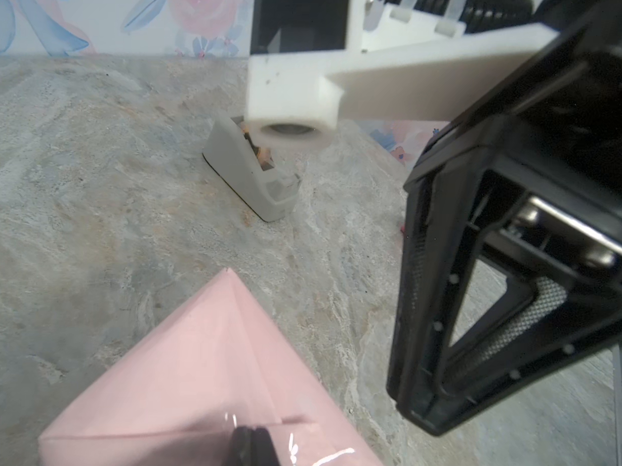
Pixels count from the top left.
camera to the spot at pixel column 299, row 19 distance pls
4.5 inches or so.
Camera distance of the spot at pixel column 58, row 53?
15.7 inches or so.
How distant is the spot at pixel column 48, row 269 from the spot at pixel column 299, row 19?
Roughly 9.1 inches.
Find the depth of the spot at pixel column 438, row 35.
Roughly 5.1 inches from the viewpoint.
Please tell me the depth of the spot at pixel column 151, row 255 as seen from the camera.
It's roughly 10.7 inches from the lens.
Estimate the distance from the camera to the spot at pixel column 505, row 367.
It's 4.6 inches away.
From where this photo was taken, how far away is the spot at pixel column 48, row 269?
The camera is 8.6 inches from the spot at pixel column 48, row 269.
